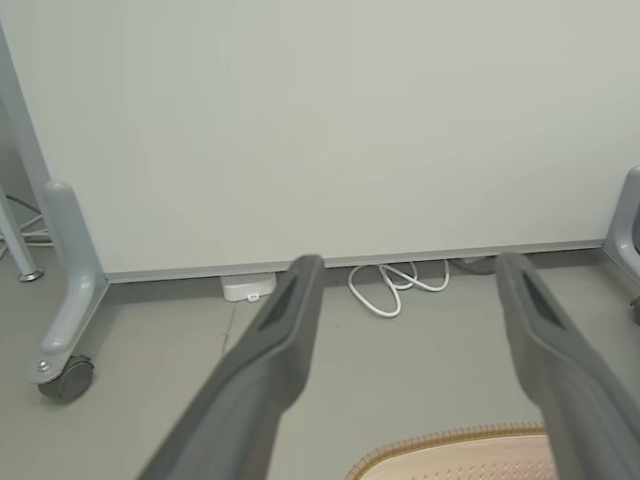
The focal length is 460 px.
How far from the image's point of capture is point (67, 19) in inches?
24.37

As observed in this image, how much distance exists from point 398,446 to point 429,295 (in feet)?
1.487

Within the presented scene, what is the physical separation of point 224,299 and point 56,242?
0.266 metres

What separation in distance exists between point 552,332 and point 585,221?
2.848 ft

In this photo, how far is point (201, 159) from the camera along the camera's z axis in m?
0.723

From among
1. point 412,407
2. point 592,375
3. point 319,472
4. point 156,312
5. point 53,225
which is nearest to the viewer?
point 592,375

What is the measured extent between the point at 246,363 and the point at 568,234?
88.9 cm

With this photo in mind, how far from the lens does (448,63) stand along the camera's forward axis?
64.2cm

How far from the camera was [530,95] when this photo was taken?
0.668m

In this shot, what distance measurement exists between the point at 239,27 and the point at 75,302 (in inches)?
18.81

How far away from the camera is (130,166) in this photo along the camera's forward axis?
2.390ft

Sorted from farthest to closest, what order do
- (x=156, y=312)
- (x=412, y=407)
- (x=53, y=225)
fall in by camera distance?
(x=156, y=312), (x=53, y=225), (x=412, y=407)

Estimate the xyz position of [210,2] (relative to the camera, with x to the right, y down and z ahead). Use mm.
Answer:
(-134, -300, 605)

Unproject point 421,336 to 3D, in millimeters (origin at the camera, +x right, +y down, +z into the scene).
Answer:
(172, 164, 761)

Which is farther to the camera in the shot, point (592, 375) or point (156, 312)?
point (156, 312)

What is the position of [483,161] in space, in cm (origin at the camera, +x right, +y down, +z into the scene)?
(27.2, -13.3, 72.9)

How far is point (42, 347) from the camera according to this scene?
0.711 m

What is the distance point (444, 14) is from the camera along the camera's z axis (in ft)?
1.984

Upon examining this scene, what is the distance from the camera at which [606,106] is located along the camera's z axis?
67.6cm

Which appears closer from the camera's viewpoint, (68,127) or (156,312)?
(68,127)

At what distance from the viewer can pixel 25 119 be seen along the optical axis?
0.691m

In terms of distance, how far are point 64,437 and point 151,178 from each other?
367 mm

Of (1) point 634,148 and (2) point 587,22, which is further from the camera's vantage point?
(1) point 634,148
